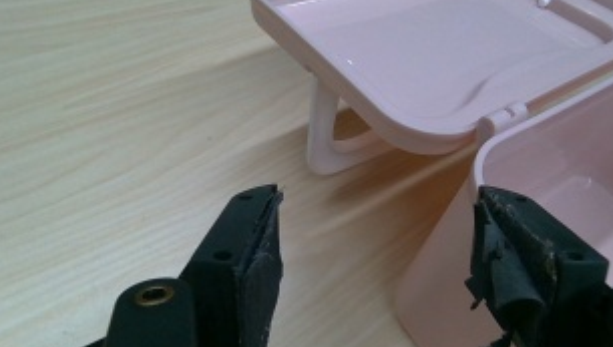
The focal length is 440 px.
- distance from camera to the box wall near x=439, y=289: 19 centimeters
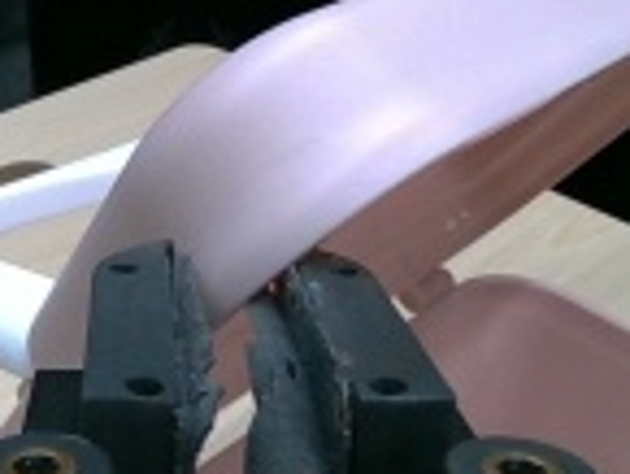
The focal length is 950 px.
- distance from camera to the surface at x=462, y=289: 33 centimeters
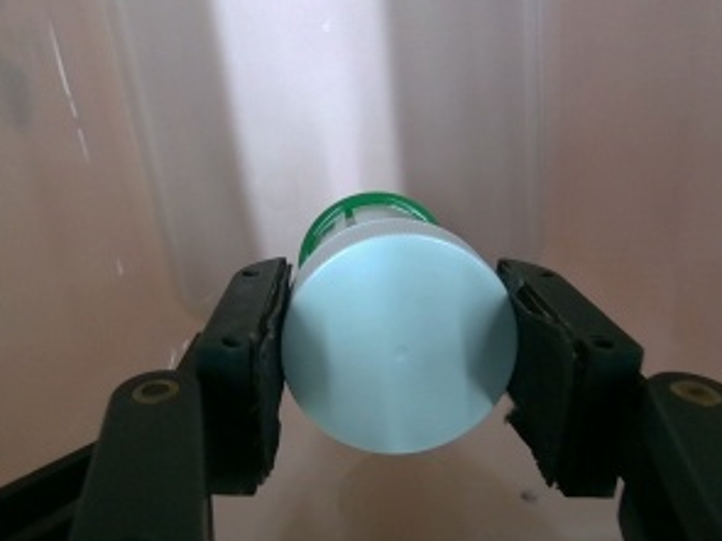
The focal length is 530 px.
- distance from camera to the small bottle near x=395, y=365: 8 centimeters
